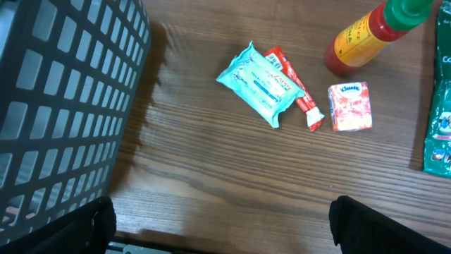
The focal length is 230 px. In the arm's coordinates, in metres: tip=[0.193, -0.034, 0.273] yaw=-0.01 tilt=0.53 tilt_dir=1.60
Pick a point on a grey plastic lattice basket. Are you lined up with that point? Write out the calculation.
Grey plastic lattice basket: pixel (75, 41)
Going straight down, the gripper lands at: (228, 159)
Error right in the picture ≈ -0.129 m
Error up in the picture ≈ 0.111 m
Picture right, in the arm's axes = (cos(yaw), sin(yaw)) = (cos(-0.01), sin(-0.01)) = (1.000, -0.010)
Picture up, in the arm's axes = (-sin(yaw), cos(yaw)) = (0.010, 1.000)
Move = error right * picture right + error up * picture up = -0.129 * (1.000, -0.010) + 0.111 * (0.010, 1.000) = (-0.128, 0.112) m
Goal = tip + move = (0.193, -0.034) + (-0.128, 0.112) = (0.065, 0.078) m
Distance to move = sqrt((-0.128)^2 + 0.112^2) = 0.170 m
Lined up (within 0.02 m)? 0.170 >= 0.02, so no
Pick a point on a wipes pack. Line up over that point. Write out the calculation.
Wipes pack: pixel (251, 77)
Going straight down, the gripper lands at: (228, 159)
Error right in the picture ≈ 0.034 m
Error up in the picture ≈ 0.131 m
Picture right, in the arm's axes = (cos(yaw), sin(yaw)) = (cos(-0.01), sin(-0.01)) = (1.000, -0.010)
Picture up, in the arm's axes = (-sin(yaw), cos(yaw)) = (0.010, 1.000)
Move = error right * picture right + error up * picture up = 0.034 * (1.000, -0.010) + 0.131 * (0.010, 1.000) = (0.035, 0.131) m
Goal = tip + move = (0.193, -0.034) + (0.035, 0.131) = (0.228, 0.097) m
Distance to move = sqrt(0.035^2 + 0.131^2) = 0.136 m
Lined up already (within 0.02 m)? 0.136 >= 0.02, so no
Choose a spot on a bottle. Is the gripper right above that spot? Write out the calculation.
Bottle: pixel (398, 15)
Going straight down, the gripper lands at: (228, 159)
Error right in the picture ≈ 0.174 m
Error up in the picture ≈ 0.162 m
Picture right, in the arm's axes = (cos(yaw), sin(yaw)) = (cos(-0.01), sin(-0.01)) = (1.000, -0.010)
Picture up, in the arm's axes = (-sin(yaw), cos(yaw)) = (0.010, 1.000)
Move = error right * picture right + error up * picture up = 0.174 * (1.000, -0.010) + 0.162 * (0.010, 1.000) = (0.176, 0.160) m
Goal = tip + move = (0.193, -0.034) + (0.176, 0.160) = (0.369, 0.126) m
Distance to move = sqrt(0.176^2 + 0.160^2) = 0.238 m
Lined up (within 0.02 m)? 0.238 >= 0.02, so no
